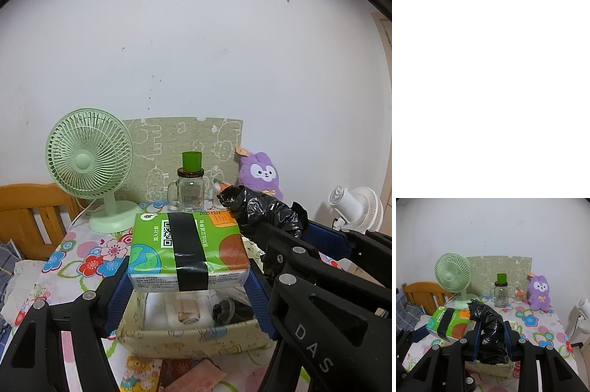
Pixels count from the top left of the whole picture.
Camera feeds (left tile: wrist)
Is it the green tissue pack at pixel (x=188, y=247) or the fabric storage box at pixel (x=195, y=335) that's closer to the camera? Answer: the green tissue pack
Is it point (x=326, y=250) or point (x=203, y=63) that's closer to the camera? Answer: point (x=326, y=250)
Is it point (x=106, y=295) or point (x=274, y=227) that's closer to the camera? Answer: point (x=106, y=295)
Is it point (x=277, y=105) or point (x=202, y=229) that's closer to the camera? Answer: point (x=202, y=229)
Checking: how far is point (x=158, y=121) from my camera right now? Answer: 54.1 cm
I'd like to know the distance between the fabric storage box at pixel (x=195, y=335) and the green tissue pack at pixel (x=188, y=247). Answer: 10.6 cm
